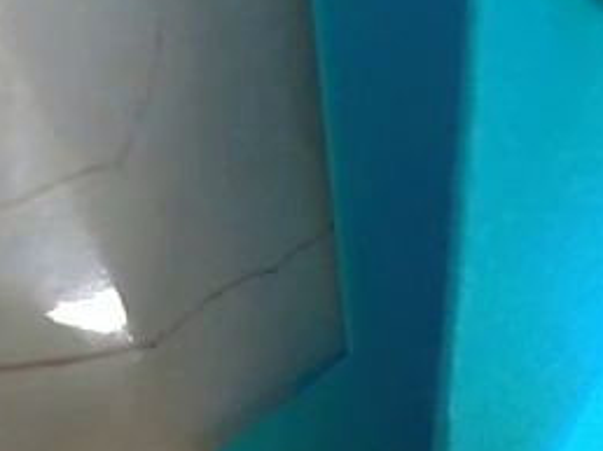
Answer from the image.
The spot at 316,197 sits 6.6 centimeters from the camera.
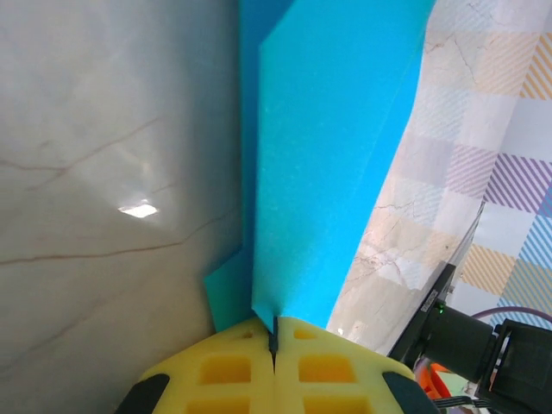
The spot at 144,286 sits 6.1 centimeters from the camera.
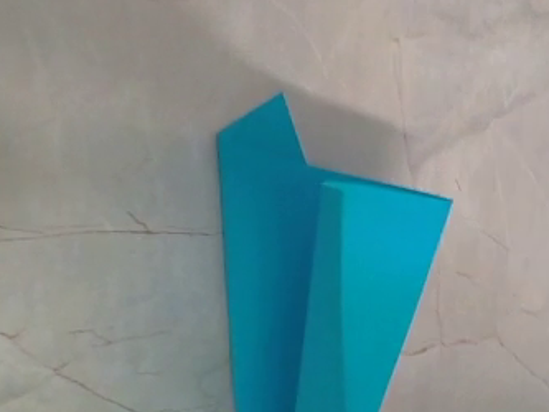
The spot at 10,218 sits 13.5 centimeters from the camera.
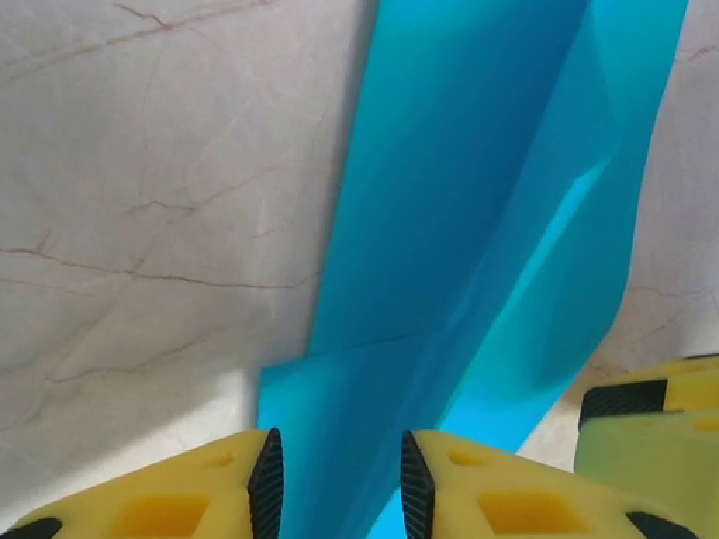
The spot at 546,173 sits 13.2 centimeters from the camera.
